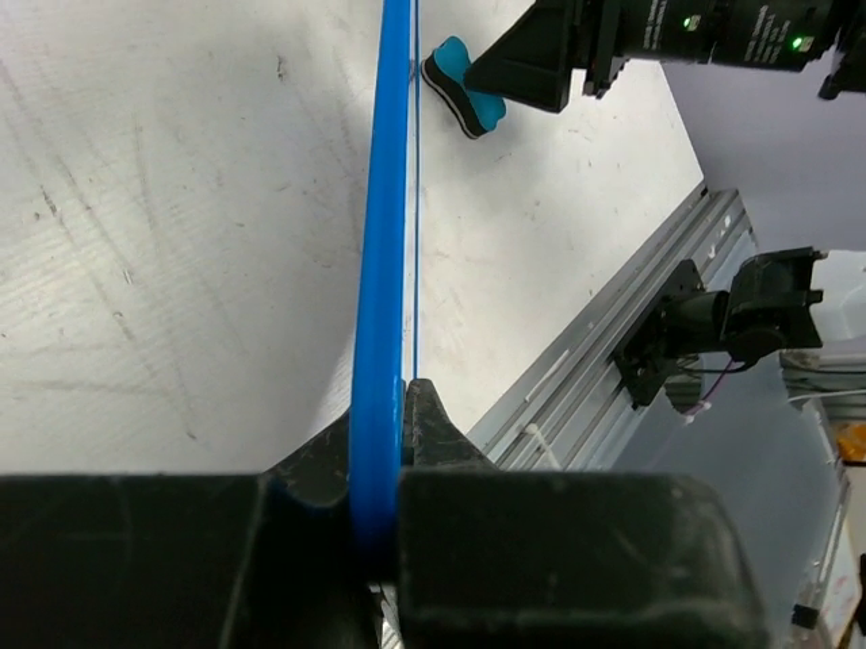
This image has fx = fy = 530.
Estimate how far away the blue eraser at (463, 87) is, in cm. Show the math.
Physical size: about 7.2 cm
Endpoints: (435, 50), (495, 128)
Size in pixels = sqrt((495 - 435)^2 + (128 - 50)^2) = 98 px
Depth = focal length * physical size / size in pixels = 530 * 7.2 / 98 = 38.9 cm
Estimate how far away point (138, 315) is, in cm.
26.5
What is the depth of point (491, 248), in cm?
42.6
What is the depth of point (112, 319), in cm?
25.7
